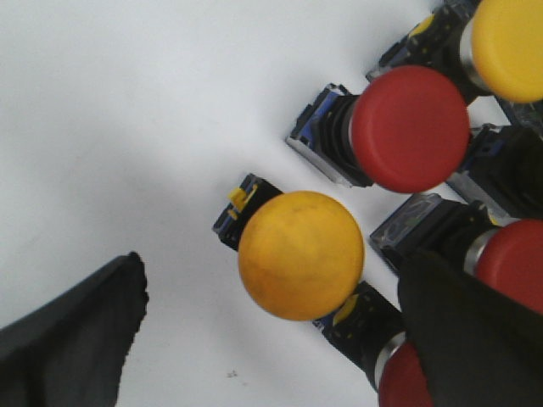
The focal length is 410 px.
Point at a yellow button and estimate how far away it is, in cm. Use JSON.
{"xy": [300, 254], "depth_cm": 11.9}
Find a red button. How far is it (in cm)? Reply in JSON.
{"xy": [409, 126], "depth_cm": 12.4}
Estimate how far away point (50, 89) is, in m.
0.170
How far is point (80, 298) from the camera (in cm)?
8.6
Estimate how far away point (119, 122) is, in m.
0.176
